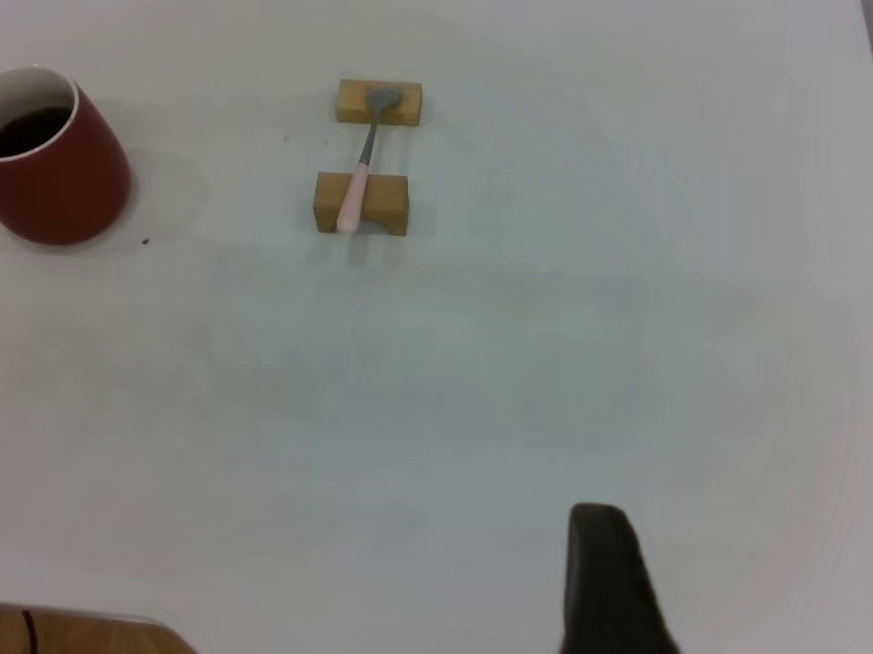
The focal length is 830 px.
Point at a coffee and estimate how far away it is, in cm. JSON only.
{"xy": [25, 132], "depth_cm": 54.0}
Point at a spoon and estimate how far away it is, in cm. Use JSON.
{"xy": [383, 96], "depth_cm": 61.0}
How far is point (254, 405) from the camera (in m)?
0.504
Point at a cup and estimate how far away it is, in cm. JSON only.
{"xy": [64, 170], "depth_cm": 50.5}
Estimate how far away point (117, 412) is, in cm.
50.2
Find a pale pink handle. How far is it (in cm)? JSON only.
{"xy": [349, 211], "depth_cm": 53.0}
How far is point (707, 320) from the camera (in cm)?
53.2
